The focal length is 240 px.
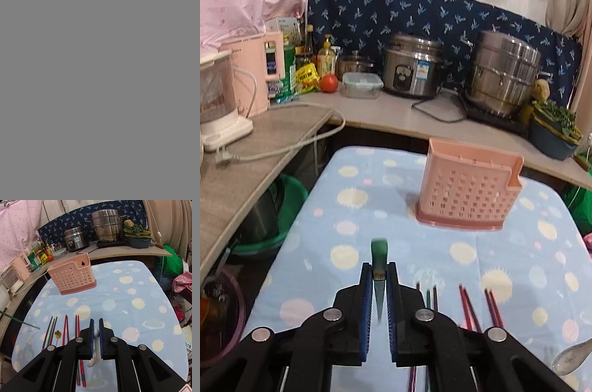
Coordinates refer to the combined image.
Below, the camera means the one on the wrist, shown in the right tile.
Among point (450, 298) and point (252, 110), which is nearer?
point (450, 298)

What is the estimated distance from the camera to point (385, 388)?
0.694 feet

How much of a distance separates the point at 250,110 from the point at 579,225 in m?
1.389

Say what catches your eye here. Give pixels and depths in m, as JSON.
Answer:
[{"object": "pink perforated caddy", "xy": [470, 197], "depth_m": 0.393}, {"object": "green chopstick", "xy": [379, 266], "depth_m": 0.123}, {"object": "tablecloth", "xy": [511, 258], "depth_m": 0.393}]

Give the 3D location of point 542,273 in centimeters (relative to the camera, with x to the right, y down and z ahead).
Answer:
(28.8, 14.4, 37.0)

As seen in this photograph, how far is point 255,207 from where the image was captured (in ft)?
1.735

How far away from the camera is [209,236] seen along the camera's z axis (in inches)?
10.04

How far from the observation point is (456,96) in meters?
1.083

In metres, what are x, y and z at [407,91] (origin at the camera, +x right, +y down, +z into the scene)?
(0.050, -0.413, 0.867)

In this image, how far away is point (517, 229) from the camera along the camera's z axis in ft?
1.499

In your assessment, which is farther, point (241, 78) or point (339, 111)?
point (339, 111)

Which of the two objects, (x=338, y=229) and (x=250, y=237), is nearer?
(x=338, y=229)

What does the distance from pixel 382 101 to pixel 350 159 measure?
0.380m

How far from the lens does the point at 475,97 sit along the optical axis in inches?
32.32

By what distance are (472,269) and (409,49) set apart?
801 millimetres

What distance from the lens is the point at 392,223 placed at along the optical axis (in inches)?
16.77

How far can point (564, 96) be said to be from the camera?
0.887 metres

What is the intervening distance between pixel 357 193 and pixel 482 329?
34.7cm
